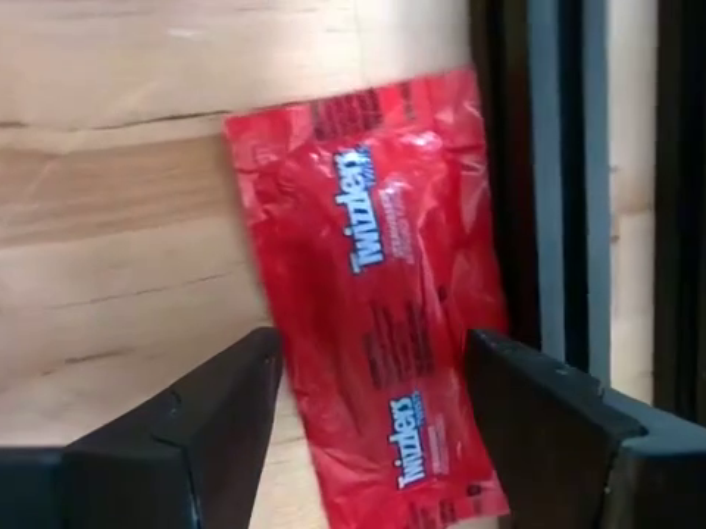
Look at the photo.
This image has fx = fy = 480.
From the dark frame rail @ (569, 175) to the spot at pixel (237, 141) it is 68 mm.
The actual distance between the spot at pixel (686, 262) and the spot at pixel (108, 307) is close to 128 mm.
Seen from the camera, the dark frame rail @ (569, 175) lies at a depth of 101 mm.
